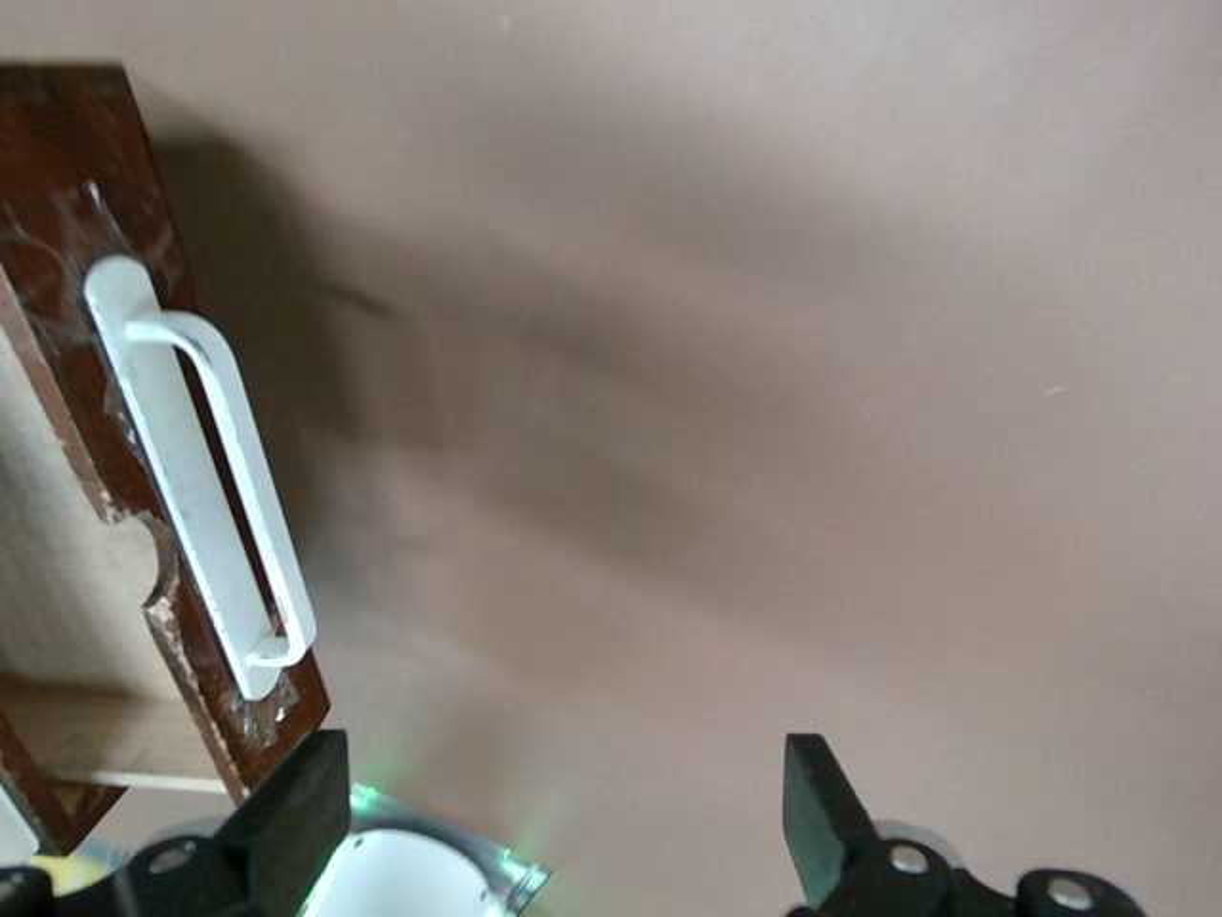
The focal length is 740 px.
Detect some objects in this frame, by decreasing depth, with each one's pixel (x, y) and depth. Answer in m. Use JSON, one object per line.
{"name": "wooden drawer", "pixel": [115, 673], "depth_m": 0.413}
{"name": "white plastic handle", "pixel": [138, 339], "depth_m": 0.275}

